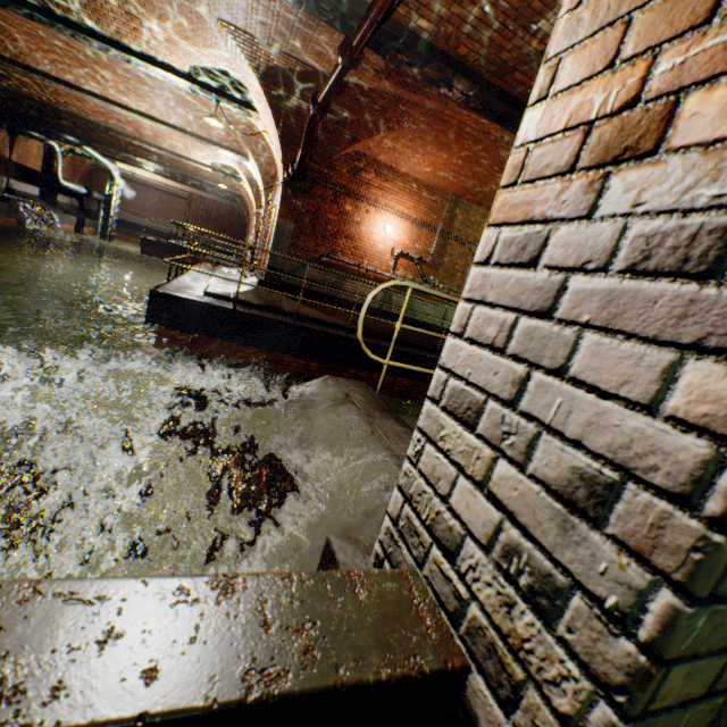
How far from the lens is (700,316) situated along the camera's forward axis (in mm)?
478

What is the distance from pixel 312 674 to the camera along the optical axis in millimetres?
600

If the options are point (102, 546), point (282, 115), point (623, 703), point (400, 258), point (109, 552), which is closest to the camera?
point (623, 703)

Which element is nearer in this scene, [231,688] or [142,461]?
[231,688]

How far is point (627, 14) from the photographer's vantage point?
667 mm

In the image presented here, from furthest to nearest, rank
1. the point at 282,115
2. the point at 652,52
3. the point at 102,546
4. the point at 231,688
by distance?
the point at 282,115, the point at 102,546, the point at 652,52, the point at 231,688

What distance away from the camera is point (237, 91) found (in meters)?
8.15

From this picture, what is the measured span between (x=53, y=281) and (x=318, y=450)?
31645 millimetres

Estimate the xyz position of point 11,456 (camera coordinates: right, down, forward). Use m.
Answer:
(-2.09, 0.55, 2.16)

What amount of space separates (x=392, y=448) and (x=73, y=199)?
41.0 m

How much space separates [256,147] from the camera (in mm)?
12062

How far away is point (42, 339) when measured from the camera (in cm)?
1656

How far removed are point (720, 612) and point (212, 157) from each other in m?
19.5

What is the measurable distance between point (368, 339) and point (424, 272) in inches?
135

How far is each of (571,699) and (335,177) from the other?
1045 cm

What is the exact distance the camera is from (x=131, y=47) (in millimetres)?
7492

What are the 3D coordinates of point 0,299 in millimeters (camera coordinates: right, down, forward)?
(-18643, -3297, 18672)

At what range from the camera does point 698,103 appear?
1.74 feet

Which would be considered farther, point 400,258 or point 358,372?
point 400,258

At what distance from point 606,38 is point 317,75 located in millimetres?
8081

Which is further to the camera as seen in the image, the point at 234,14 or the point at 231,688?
the point at 234,14

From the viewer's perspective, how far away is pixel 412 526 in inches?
37.7

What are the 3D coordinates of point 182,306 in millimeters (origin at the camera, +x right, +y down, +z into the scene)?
(-3520, -1115, 7062)
